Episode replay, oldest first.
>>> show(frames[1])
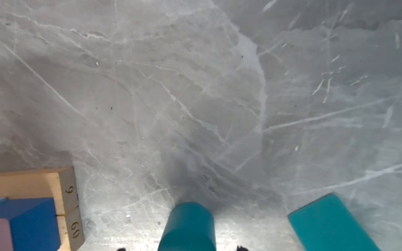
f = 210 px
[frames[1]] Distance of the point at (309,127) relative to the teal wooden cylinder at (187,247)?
I get 9.1 centimeters.
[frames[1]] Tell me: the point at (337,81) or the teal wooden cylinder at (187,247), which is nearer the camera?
the teal wooden cylinder at (187,247)
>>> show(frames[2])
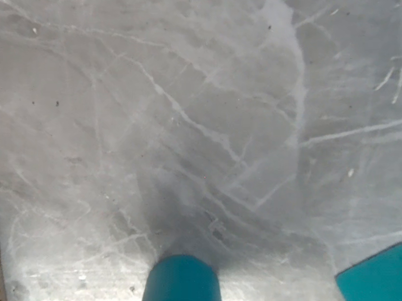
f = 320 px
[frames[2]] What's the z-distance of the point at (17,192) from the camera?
Looks like 12.3 centimeters.
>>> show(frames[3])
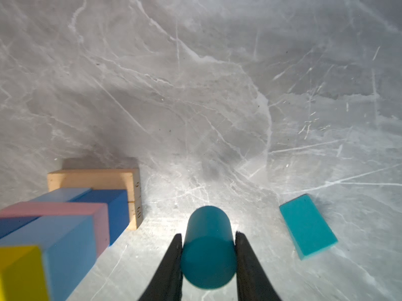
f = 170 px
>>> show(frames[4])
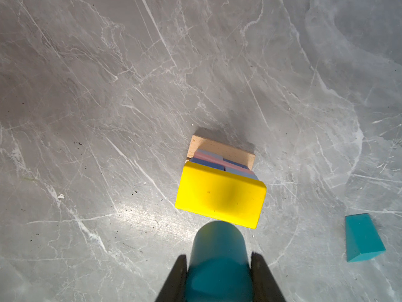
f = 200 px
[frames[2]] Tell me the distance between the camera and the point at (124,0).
It's 11.6 centimeters away.
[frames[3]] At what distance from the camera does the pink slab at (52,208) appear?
Approximately 11.5 centimeters.
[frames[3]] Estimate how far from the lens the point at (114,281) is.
The camera is 18.2 centimeters from the point at (114,281).
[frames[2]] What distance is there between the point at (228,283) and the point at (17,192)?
Estimated: 9.0 centimeters.
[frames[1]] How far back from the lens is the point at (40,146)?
12.8 centimeters, roughly.
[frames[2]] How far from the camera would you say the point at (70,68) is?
11.8 centimeters or so.
